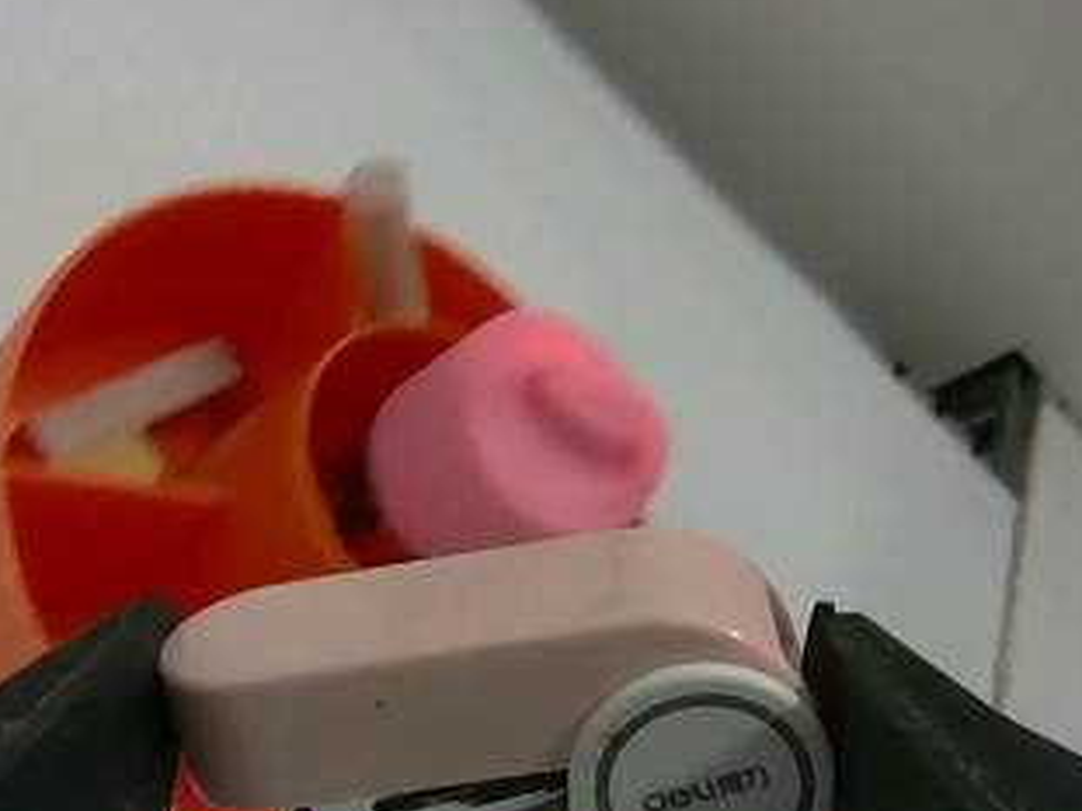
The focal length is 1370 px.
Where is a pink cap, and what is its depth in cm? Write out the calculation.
Pixel: (523, 436)
Endpoints: (369, 452), (657, 404)
Size in pixels = sqrt((657 - 369)^2 + (452 - 404)^2) = 292 px
Actual size: about 4.9 cm
Distance = focal length * actual size / size in pixels = 1370 * 4.9 / 292 = 23.0 cm
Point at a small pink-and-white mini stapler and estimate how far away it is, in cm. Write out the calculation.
Pixel: (530, 743)
Endpoints: (236, 807), (796, 667)
Size in pixels = sqrt((796 - 236)^2 + (807 - 667)^2) = 577 px
Actual size: about 5.6 cm
Distance = focal length * actual size / size in pixels = 1370 * 5.6 / 577 = 13.3 cm
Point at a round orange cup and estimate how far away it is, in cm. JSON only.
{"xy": [12, 544], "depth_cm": 21.4}
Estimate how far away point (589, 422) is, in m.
0.221
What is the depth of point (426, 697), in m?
0.129
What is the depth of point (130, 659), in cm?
13.2
